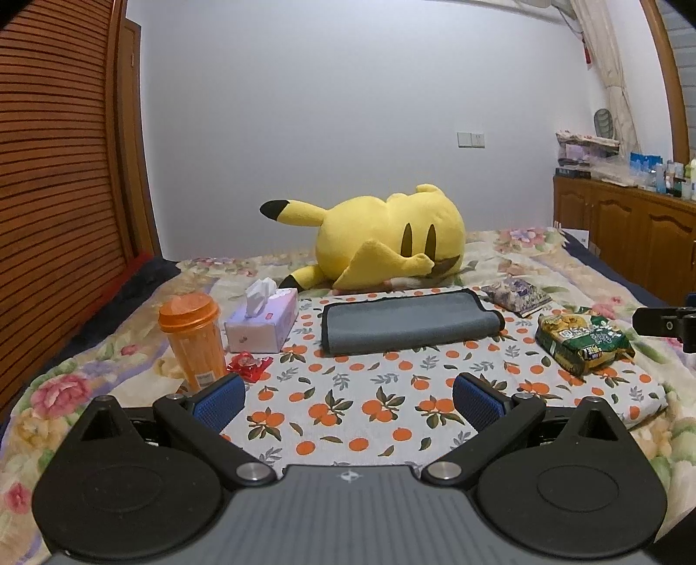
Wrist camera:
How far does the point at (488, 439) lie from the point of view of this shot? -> 72 millimetres.
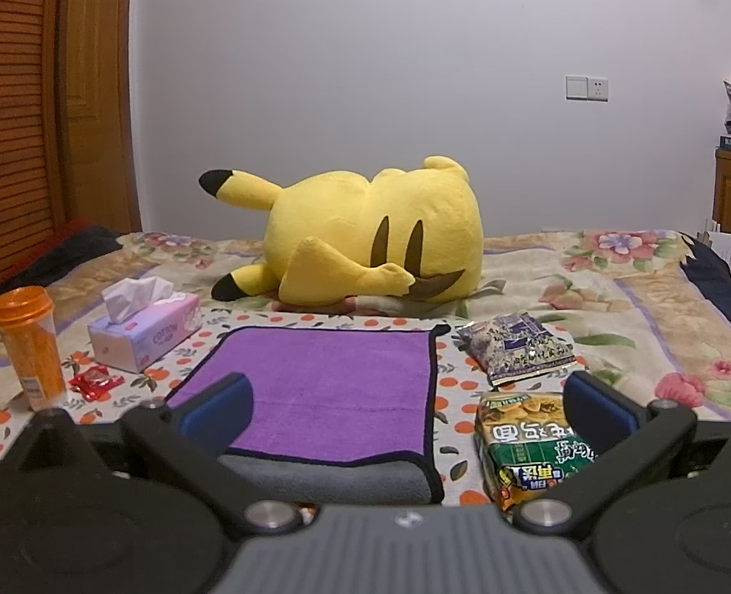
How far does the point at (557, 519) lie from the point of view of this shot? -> 54 millimetres.
